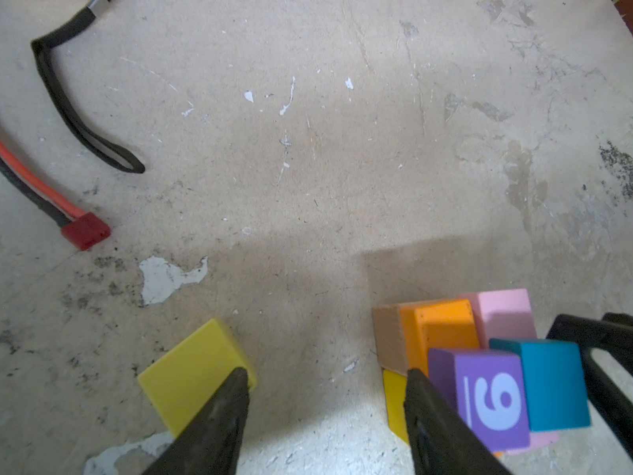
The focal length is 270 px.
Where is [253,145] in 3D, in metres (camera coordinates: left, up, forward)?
(0.037, 0.051, 0.160)

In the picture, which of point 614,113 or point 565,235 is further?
point 614,113

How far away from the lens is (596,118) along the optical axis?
251 mm

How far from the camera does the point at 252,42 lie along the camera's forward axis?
0.583 ft

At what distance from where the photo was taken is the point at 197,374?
0.099m

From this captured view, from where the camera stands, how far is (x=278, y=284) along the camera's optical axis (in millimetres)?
143

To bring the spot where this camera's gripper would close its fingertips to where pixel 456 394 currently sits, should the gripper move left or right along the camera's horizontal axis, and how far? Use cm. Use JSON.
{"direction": "right", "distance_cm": 4.5}

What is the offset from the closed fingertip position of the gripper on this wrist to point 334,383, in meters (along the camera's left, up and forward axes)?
(-0.007, -0.020, 0.042)

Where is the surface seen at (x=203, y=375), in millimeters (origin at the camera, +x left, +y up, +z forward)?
(41, -47, 99)

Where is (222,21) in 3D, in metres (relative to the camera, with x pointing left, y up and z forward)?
(0.061, 0.133, 0.176)

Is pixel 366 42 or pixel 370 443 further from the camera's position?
pixel 366 42

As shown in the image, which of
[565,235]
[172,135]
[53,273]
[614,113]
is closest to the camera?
[53,273]

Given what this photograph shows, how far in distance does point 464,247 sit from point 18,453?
235 millimetres

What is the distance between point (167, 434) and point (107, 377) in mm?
35

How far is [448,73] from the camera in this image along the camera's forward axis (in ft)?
0.707

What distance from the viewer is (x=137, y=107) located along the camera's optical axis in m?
0.149

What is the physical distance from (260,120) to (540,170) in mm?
225

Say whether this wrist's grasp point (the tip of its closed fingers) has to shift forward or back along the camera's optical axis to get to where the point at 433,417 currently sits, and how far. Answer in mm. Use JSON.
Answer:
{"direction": "back", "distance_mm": 24}

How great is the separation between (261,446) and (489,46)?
0.334 m

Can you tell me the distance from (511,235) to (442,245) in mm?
62

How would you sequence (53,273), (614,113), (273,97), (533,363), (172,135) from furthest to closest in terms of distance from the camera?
(614,113) → (273,97) → (172,135) → (53,273) → (533,363)

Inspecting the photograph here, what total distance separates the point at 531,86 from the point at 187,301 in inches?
12.75

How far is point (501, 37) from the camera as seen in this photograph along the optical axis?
0.246m

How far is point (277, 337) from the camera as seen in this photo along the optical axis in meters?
0.137

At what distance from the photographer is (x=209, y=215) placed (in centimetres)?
14.4

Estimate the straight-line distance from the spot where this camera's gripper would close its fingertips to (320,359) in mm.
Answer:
45

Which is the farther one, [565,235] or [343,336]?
[565,235]
